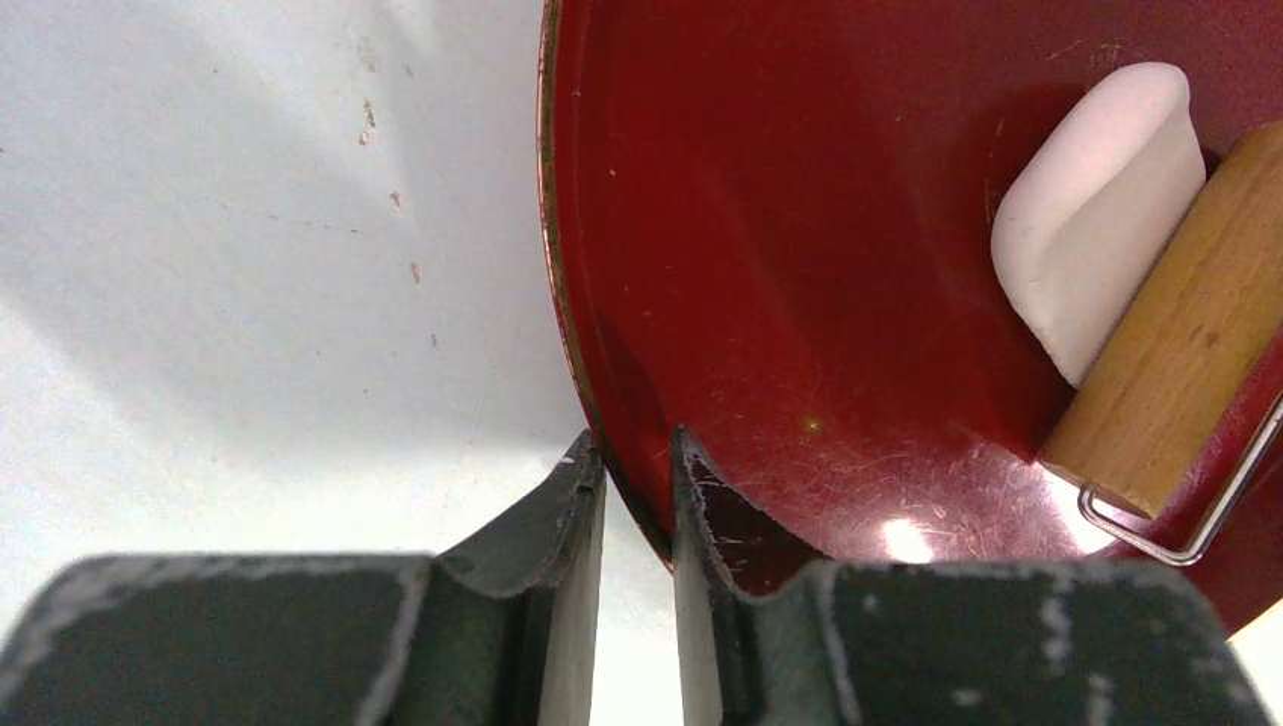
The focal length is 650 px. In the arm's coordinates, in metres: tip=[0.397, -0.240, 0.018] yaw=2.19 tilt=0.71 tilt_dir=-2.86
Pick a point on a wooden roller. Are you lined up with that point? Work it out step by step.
Wooden roller: pixel (1196, 328)
Spot straight below the gripper: (639, 446)
Offset right in the picture: about 0.139 m
Offset up in the picture: about 0.024 m
Picture right, in the arm's axes = (cos(yaw), sin(yaw)) = (cos(2.19), sin(2.19)) = (-0.580, 0.814)
Picture up, in the arm's axes = (-sin(yaw), cos(yaw)) = (-0.814, -0.580)
Move = offset right * picture right + offset up * picture up = 0.139 * (-0.580, 0.814) + 0.024 * (-0.814, -0.580) = (-0.100, 0.099) m
Goal = tip + move = (0.397, -0.240) + (-0.100, 0.099) = (0.297, -0.141) m
Length of the move = sqrt((-0.100)^2 + 0.099^2) = 0.141 m
Lined up (within 0.02 m)? 0.141 >= 0.02, so no
